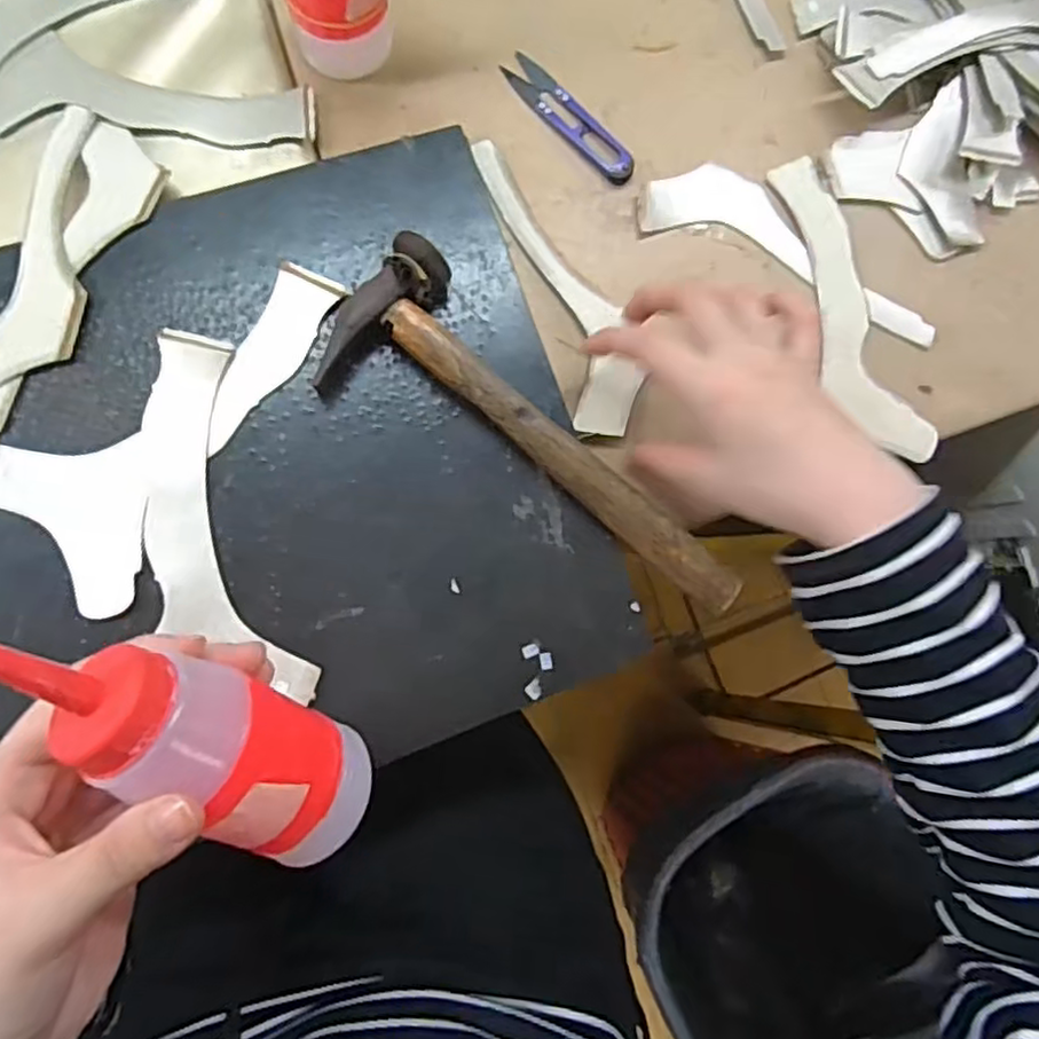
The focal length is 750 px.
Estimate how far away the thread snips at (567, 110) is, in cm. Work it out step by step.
Opposite edges: (515, 58), (632, 175)
Physical size ≈ 9.8 cm
Size in the image = sqrt((632 - 515)^2 + (175 - 58)^2) = 165 px
Distance = focal length * physical size / size in the image = 750 * 9.8 / 165 = 44.5 cm
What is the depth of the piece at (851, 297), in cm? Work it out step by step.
Opposite edges: (783, 165), (913, 463)
Physical size ≈ 19.4 cm
Size in the image = sqrt((913 - 783)^2 + (463 - 165)^2) = 325 px
Distance = focal length * physical size / size in the image = 750 * 19.4 / 325 = 44.8 cm
